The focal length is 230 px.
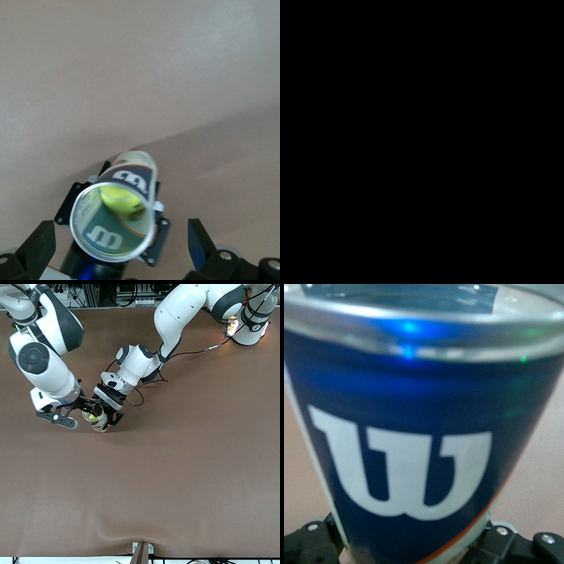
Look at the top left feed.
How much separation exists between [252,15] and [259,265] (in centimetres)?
37.4

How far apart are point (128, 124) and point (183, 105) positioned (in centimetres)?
9.8

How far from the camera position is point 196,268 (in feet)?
0.402

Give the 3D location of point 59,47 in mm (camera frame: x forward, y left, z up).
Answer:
(366, 132, 151)

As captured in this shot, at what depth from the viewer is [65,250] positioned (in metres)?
0.446

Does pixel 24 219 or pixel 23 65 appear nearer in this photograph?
pixel 23 65

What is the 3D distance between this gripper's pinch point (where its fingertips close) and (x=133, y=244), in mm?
73

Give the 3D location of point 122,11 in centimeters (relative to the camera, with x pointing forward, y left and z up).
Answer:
(35.3, 2.7, 20.2)

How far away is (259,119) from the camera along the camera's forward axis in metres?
0.381

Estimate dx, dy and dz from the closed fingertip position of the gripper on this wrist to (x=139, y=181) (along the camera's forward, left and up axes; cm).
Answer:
(5.7, -1.2, 2.0)

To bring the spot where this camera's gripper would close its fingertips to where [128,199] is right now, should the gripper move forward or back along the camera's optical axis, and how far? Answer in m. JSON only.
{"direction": "forward", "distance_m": 0.089}

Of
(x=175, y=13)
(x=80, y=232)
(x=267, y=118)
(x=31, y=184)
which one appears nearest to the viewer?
(x=80, y=232)

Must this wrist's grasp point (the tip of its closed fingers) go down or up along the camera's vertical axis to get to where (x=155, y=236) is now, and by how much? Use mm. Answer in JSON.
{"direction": "down", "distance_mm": 42}

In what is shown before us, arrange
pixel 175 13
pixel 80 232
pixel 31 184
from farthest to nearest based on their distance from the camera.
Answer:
pixel 31 184
pixel 175 13
pixel 80 232

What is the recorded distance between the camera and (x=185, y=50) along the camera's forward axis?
36.2cm

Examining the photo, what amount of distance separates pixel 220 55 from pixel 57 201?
385 millimetres

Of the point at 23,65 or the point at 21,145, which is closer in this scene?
the point at 23,65

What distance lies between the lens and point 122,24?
35.7cm

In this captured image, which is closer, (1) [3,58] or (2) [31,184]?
(1) [3,58]

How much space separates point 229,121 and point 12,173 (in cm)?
40.2

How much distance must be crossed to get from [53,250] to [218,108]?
32.6 centimetres

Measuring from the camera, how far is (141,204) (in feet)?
0.826

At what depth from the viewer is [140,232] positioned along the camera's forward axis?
0.230 meters

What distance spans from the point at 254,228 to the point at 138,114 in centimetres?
30.5

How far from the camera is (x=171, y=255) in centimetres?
44.0

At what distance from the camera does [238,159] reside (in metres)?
0.396

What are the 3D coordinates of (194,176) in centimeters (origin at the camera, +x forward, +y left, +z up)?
(40.5, -9.6, -6.5)
